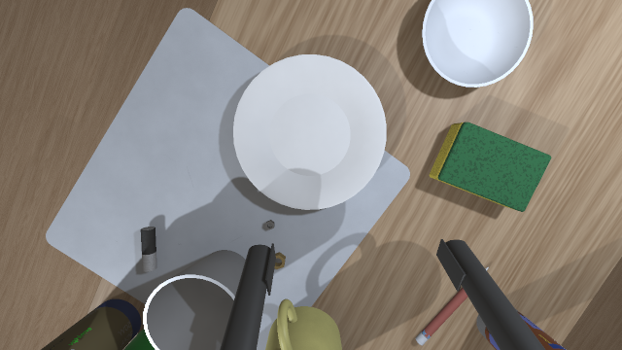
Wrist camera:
The Euclidean distance from the gripper fingertips to the battery near x=149, y=249 is 27 cm.
The sponge near x=490, y=165 lies ahead of the gripper tips, along the gripper axis, by 14 cm.
The fingertips would draw level with the spot at x=508, y=275 after a forward move of 11 cm.
Compared with the jaws, the nut near x=282, y=259 is off to the left.
In the photo, the bowl near x=476, y=39 is found to the right of the gripper.
Lining up the fingers on the pen near x=442, y=316 means moving them 14 cm right and 20 cm down.
The end effector points straight at the cup near x=194, y=304 after shifting 15 cm left and 17 cm down.
Ignoring sideways offset, the cup near x=194, y=304 is ahead of the fingertips along the gripper's pointing direction by 8 cm.
